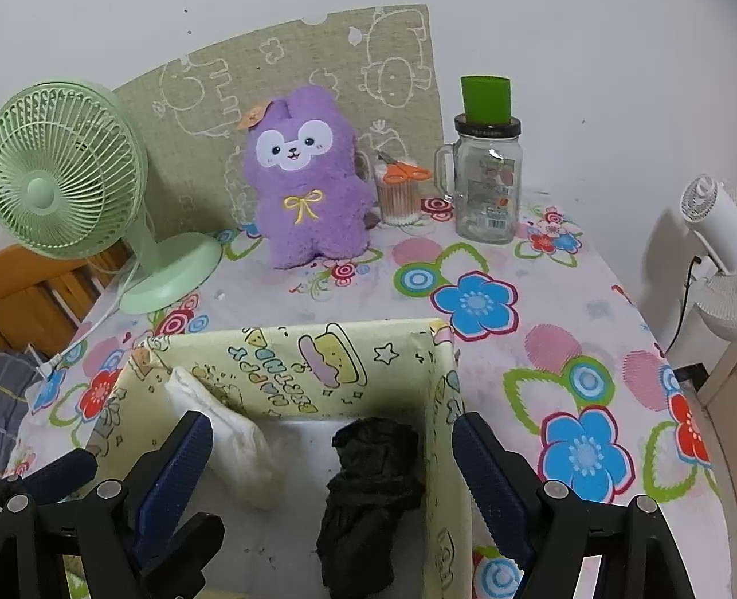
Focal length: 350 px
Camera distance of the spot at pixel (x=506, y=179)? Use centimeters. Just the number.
34.4
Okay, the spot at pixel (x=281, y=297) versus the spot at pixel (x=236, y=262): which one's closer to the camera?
spot at pixel (x=281, y=297)
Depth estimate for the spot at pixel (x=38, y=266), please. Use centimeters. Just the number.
49.9
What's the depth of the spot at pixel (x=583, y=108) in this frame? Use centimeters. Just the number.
40.3
